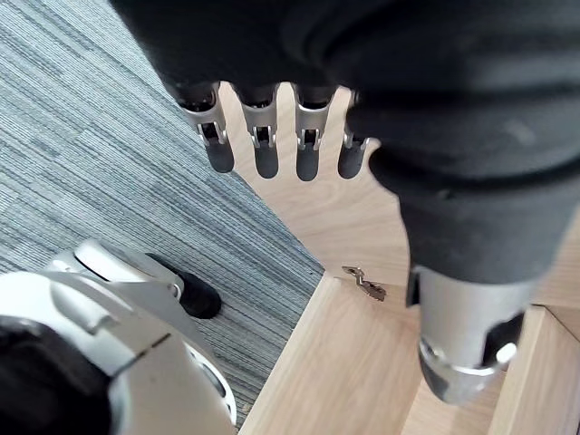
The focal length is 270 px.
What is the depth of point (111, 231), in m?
0.54
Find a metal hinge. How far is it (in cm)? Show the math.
Location: (369, 287)
Edge pixels: (346, 266), (383, 298)
Apparent size = sqrt((383 - 346)^2 + (298 - 266)^2) = 49 px
Real size: about 10.6 cm
Depth = focal length * real size / apparent size = 270 * 10.6 / 49 = 58.4 cm
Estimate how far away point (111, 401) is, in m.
0.12
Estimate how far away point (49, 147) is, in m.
0.51
